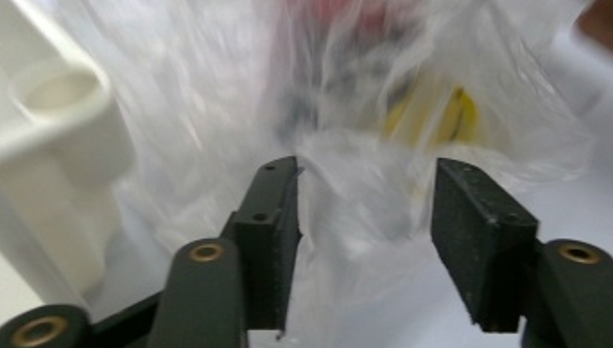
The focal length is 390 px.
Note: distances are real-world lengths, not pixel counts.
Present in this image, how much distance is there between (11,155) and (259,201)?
1.88 inches

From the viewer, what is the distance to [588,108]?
8.71 inches

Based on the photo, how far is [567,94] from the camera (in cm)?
22.7

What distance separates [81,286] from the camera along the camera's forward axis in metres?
0.133

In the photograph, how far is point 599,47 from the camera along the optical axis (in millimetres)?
162

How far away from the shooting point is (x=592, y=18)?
0.517 ft

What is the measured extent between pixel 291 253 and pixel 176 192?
0.297 feet

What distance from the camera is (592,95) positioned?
8.98 inches

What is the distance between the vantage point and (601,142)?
20.5 centimetres

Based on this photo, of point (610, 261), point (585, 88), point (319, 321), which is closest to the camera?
point (610, 261)

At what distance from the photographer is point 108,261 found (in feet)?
0.487

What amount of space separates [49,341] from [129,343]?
0.014 meters

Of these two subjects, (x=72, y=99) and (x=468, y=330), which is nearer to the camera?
(x=72, y=99)

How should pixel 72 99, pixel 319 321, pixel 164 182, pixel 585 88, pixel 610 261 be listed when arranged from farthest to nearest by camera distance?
pixel 585 88, pixel 164 182, pixel 319 321, pixel 72 99, pixel 610 261

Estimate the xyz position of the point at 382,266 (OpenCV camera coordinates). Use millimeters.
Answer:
(30, 36, 150)

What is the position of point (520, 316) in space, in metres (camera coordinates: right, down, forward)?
(0.043, 0.029, 0.075)

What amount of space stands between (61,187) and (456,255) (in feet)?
0.296

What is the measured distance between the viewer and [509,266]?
7.3 cm

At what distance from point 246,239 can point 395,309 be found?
0.092 meters

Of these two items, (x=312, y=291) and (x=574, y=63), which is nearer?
(x=312, y=291)

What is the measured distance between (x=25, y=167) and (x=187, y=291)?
0.046 meters

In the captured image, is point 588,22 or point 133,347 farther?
point 588,22

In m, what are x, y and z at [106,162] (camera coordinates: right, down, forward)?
(-0.047, -0.003, 0.095)
